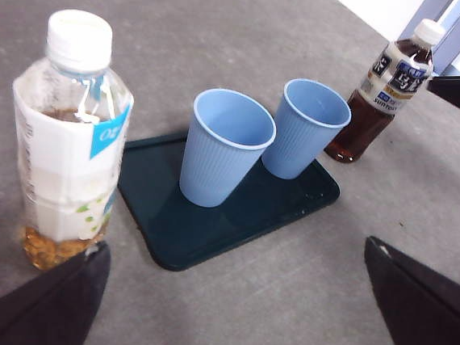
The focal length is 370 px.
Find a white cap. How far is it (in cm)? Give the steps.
Position in the image: (79, 43)
Opposite edges: (77, 72), (81, 11)
Apparent size = √((81 - 77)² + (72 - 11)²) = 61 px
True size ≈ 3.1 cm
Distance = focal length × true size / apparent size = 370 × 3.1 / 61 = 18.8 cm
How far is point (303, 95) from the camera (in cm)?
45.0
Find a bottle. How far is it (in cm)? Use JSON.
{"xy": [73, 104], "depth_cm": 19.3}
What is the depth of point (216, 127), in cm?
38.8
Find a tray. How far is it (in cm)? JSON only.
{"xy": [185, 233], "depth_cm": 36.5}
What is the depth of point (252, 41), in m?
0.71
